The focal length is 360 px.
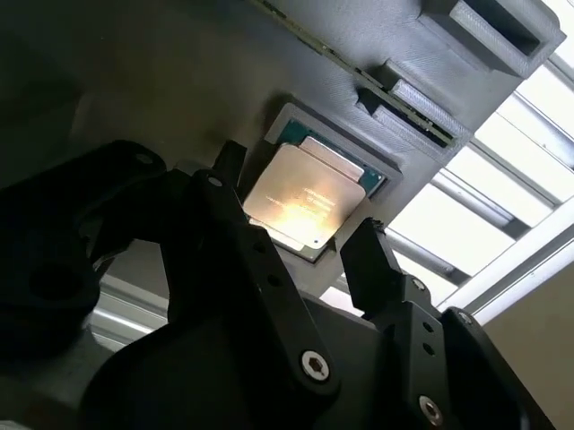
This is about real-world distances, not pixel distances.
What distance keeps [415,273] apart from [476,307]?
50mm

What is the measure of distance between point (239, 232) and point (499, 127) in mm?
130

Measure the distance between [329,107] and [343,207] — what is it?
0.041 m

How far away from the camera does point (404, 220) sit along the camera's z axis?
0.590ft

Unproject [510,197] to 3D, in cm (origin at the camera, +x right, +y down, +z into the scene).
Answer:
(11.0, -0.8, 17.3)

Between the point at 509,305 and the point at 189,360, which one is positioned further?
the point at 509,305

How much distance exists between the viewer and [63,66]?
0.136 meters

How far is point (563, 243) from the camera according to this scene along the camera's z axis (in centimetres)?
18.6

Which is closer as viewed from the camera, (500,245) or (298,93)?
(298,93)

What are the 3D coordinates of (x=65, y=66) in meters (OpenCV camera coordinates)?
(-0.086, -0.057, 0.136)

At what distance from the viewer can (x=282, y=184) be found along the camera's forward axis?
0.475 ft

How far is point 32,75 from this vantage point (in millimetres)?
138

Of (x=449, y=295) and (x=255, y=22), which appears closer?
(x=255, y=22)

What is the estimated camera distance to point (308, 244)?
0.161 meters

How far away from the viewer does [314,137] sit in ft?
0.454

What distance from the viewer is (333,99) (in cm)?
14.2

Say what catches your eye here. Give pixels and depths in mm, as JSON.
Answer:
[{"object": "cpu", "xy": [305, 201], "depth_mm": 149}]

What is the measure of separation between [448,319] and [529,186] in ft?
0.335
